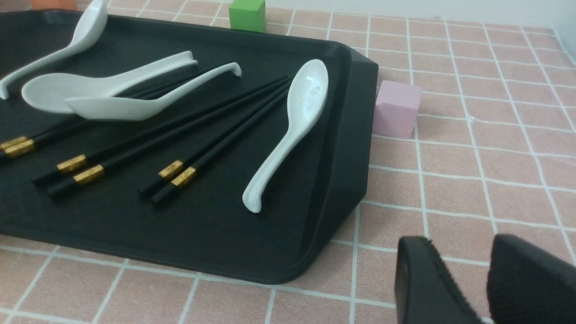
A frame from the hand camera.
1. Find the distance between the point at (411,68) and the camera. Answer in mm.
Its depth is about 436 millimeters.
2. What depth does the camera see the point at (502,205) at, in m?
It's roughly 0.298 meters from the lens.
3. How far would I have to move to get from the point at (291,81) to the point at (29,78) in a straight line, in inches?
It comes to 9.7 inches.
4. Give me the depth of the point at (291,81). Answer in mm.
Close to 395 millimeters.
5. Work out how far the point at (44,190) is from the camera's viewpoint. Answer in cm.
29.2 centimeters.
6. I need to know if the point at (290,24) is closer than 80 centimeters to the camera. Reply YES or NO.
YES.
